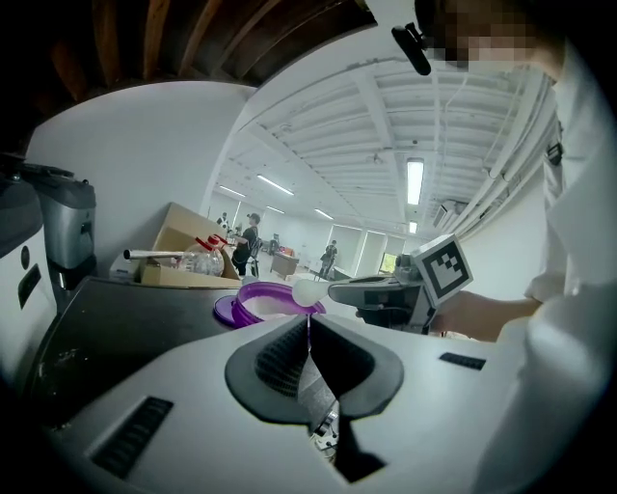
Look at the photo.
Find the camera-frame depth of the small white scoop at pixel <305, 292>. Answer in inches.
Depth: 9.5 inches.
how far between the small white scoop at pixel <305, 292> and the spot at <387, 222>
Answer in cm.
Best guess: 443.0 centimetres.
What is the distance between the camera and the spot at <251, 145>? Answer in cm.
Roughly 236.5 centimetres from the viewpoint.
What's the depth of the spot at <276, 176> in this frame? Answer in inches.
I'd say 142.1 inches.
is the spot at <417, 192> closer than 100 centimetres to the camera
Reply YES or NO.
NO
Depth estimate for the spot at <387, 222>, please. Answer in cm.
Looks like 393.4 centimetres.
